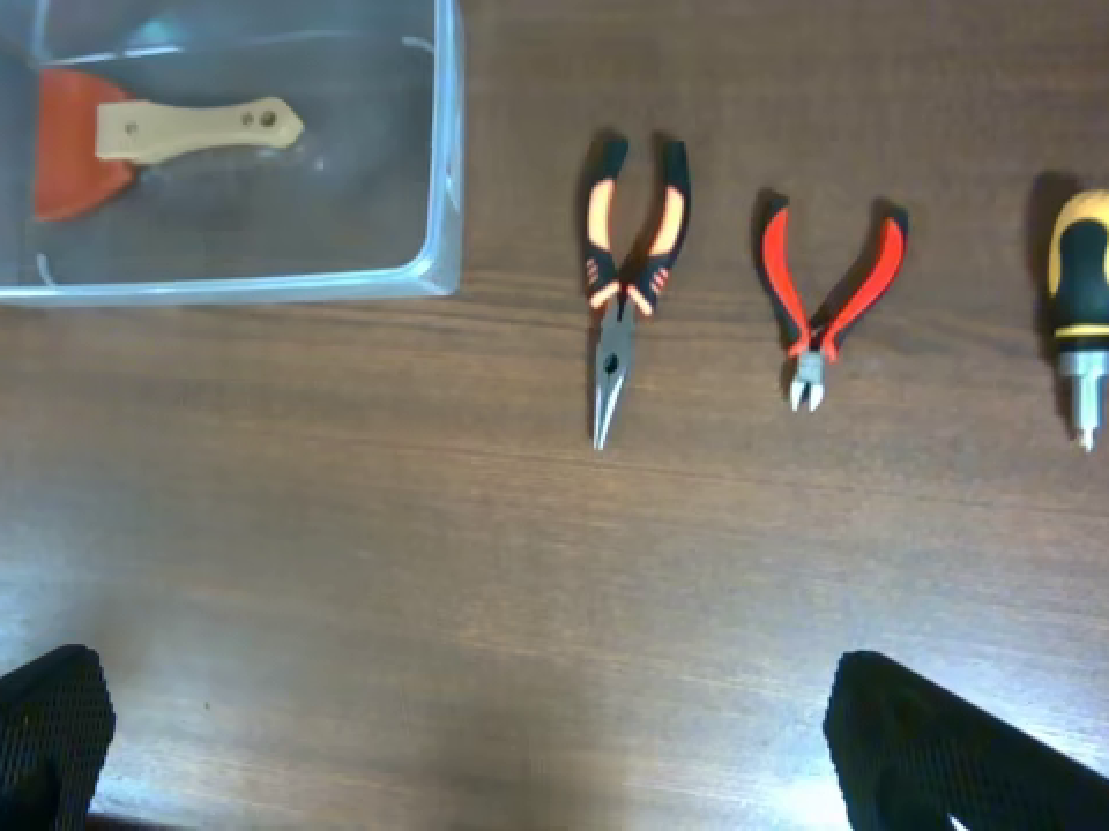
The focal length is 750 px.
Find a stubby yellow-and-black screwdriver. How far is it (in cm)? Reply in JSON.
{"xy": [1087, 278], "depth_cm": 34.4}
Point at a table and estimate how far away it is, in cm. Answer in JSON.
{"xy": [474, 728], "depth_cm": 41.7}
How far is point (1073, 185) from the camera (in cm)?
36.9
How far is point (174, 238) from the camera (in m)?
0.47
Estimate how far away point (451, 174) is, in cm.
37.7
